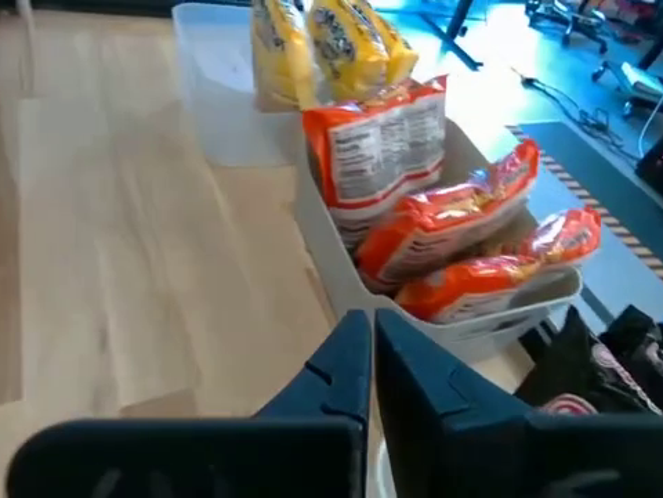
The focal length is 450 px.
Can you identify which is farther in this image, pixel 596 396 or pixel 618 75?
pixel 618 75

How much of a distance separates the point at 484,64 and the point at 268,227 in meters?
3.151

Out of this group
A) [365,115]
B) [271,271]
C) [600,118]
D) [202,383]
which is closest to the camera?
[202,383]

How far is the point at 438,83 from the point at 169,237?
0.229 metres

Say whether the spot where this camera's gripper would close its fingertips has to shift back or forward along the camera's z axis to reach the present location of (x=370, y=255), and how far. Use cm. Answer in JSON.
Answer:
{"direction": "forward", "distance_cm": 15.8}

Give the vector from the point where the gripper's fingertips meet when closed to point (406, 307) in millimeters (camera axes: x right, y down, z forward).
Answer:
(28, 11, 125)

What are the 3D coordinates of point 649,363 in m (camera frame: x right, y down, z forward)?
(0.146, 0.052, 0.203)

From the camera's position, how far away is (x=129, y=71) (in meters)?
0.451

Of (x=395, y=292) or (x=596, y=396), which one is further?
(x=395, y=292)

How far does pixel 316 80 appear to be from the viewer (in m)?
0.353

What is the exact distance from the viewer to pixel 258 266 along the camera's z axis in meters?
0.329

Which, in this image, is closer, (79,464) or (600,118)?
(79,464)

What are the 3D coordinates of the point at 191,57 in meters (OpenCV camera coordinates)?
(-0.111, -0.151, 0.352)

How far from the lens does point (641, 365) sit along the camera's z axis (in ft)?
0.670

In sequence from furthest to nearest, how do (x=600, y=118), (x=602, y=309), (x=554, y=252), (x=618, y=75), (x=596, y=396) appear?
(x=618, y=75) → (x=600, y=118) → (x=602, y=309) → (x=554, y=252) → (x=596, y=396)

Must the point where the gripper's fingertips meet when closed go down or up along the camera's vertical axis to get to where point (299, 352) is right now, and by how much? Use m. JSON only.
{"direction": "down", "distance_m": 0.048}

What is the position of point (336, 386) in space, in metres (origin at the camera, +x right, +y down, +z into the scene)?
(0.001, 0.021, 0.067)

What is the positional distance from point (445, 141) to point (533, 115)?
2683mm

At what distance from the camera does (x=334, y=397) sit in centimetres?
6.4

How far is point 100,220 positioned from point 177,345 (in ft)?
0.382

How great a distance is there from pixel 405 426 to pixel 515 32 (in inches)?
169.04

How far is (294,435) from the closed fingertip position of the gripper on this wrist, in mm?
76

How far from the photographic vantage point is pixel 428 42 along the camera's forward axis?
3108mm

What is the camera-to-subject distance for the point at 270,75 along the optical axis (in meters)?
0.366

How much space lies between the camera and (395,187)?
0.329 metres

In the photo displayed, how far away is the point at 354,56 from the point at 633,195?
251.6 cm

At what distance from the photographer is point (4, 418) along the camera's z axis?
22.4 cm
